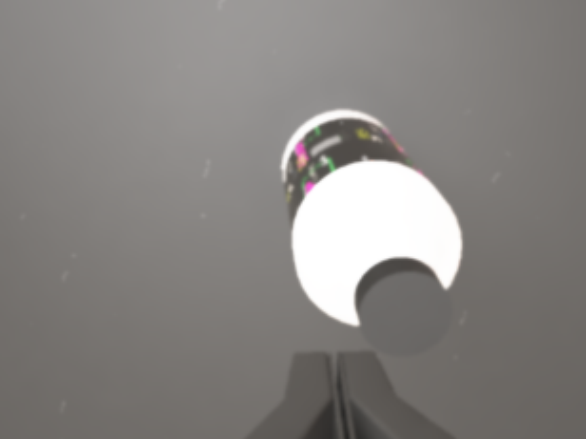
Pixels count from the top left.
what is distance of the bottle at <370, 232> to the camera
It's about 9.7 inches away.
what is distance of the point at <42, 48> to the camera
It's about 14.0 inches away.
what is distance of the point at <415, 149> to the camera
It's about 15.1 inches away.
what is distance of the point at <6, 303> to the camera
It's about 15.7 inches away.
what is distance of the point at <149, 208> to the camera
It's about 15.2 inches away.
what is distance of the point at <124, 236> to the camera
It's about 15.4 inches away.
